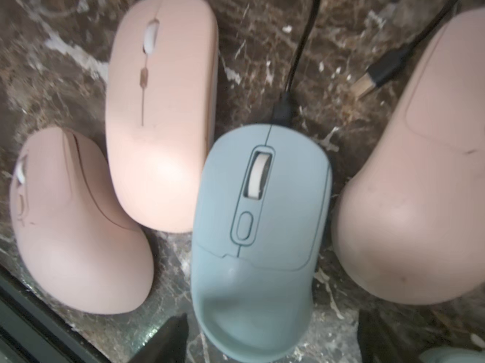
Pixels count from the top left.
Input: Would tapping the loose plug from the right move it closer to the middle of the image?
Output: Yes
Input: Sorting the small blue mouse near 257,236 and the loose plug by pixel row counted from the top, largest first, which ends up first in the list: the small blue mouse near 257,236 or the loose plug?
Output: The small blue mouse
Input: Packing a shelf left to right in the order shown in the photo, does the small blue mouse near 257,236 go in after or before the loose plug?
Output: Before
Input: To move the flat pink mouse near 163,123 toward the middle of the image, do I slide it right or left?
Output: Right
Input: Would a gripper nudging the flat pink mouse near 163,123 straight to the image's closest side edge push it left or right?
Output: Left
Input: Raising the minimum range of a depth filter until one of the big pink mouse near 474,168 or the loose plug is dropped, which goes first?
Output: The big pink mouse
